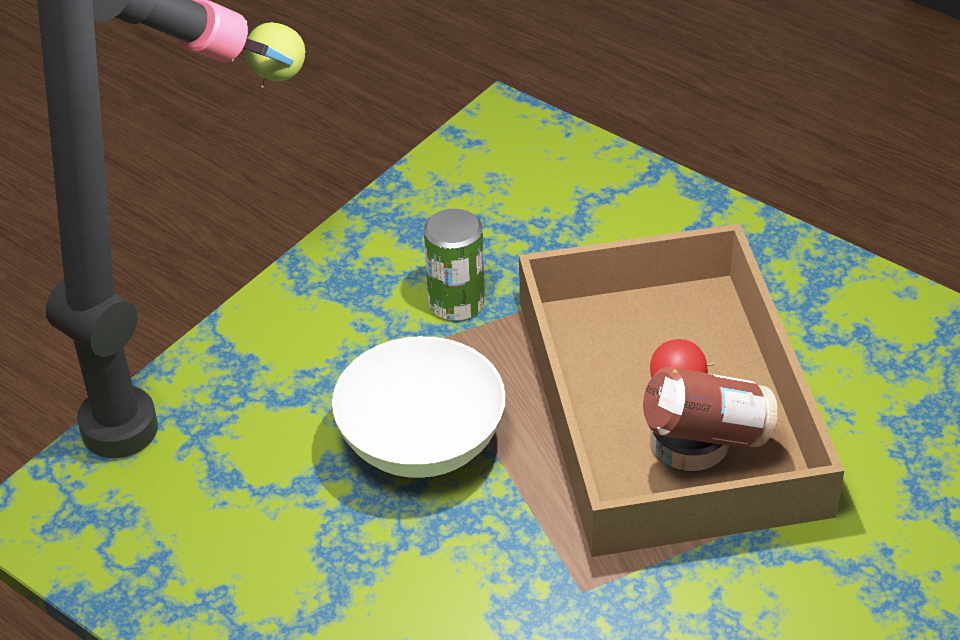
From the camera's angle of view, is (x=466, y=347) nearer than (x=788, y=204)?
Yes

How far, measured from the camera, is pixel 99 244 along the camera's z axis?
181.8cm

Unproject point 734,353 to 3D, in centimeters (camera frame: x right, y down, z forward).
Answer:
(28.7, 3.8, 208.0)

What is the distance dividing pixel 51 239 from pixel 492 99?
1217mm

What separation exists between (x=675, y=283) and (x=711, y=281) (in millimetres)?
42

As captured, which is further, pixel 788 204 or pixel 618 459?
pixel 788 204

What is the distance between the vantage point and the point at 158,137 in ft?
11.588

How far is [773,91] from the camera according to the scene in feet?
11.761

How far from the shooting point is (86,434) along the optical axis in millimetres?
1980

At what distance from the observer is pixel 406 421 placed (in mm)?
2018

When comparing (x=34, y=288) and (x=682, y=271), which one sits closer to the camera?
(x=682, y=271)

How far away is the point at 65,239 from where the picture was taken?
1.812 metres

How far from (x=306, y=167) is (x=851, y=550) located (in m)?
1.803

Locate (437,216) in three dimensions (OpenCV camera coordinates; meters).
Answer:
(-0.048, -0.117, 2.078)

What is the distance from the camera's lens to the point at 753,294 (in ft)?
6.810

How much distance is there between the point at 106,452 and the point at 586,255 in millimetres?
579

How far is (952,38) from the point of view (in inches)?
145.30

